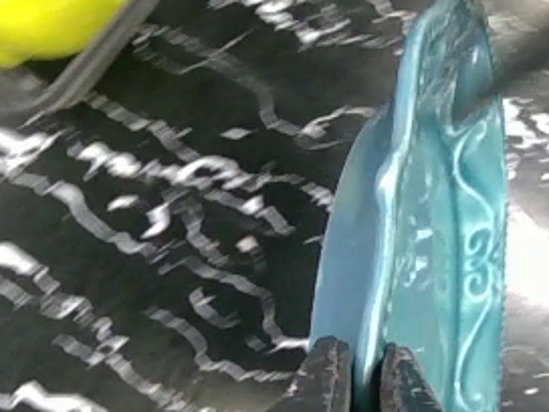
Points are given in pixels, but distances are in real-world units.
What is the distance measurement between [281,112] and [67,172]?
0.382 feet

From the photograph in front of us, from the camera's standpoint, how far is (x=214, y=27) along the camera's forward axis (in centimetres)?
43.9

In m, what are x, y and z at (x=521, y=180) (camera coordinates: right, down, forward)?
(0.139, -0.014, 0.430)

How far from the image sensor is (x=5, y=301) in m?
0.424

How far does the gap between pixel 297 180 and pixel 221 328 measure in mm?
89

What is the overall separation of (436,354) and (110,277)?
0.937 ft

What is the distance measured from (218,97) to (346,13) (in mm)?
84

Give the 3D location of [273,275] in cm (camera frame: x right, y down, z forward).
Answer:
(0.0, 3.8, 42.5)

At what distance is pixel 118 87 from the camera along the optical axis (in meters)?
0.436

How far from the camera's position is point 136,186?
43.0 centimetres

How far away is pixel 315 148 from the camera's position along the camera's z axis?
0.432m

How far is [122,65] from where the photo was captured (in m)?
0.437

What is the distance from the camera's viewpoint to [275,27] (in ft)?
1.440

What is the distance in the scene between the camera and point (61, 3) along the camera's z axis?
0.329 meters

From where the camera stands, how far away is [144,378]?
42.0cm

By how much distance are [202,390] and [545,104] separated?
0.809 ft

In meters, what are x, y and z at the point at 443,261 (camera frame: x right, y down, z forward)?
(0.035, 0.012, 0.162)

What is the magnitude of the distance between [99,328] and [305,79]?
171 mm
